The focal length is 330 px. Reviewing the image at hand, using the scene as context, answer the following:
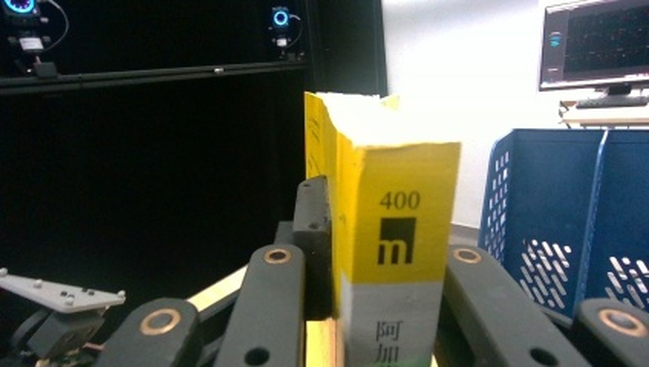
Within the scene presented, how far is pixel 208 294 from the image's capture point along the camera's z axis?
0.617 m

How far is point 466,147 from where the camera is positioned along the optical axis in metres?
1.786

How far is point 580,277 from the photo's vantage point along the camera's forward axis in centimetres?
31.0

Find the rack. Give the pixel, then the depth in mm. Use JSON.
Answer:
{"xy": [565, 213], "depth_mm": 368}

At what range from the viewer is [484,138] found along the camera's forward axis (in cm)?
171.5

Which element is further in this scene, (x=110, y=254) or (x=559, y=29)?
(x=559, y=29)

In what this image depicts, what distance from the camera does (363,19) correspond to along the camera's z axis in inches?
63.57

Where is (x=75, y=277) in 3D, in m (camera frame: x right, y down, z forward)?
(-0.820, 0.313, 1.091)

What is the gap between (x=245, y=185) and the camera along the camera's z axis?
1567 millimetres

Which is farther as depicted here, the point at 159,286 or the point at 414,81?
the point at 414,81

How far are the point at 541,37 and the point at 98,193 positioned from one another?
1.886 meters

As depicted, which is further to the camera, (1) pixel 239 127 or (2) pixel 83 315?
(1) pixel 239 127

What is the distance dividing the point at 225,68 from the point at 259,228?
77.8 centimetres

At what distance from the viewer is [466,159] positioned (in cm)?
180.3

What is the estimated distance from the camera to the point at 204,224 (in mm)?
1420

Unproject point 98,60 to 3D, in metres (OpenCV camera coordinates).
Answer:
(-0.717, -0.391, 1.052)

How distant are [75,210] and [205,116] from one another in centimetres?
56.4

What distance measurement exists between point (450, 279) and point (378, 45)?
1.849m
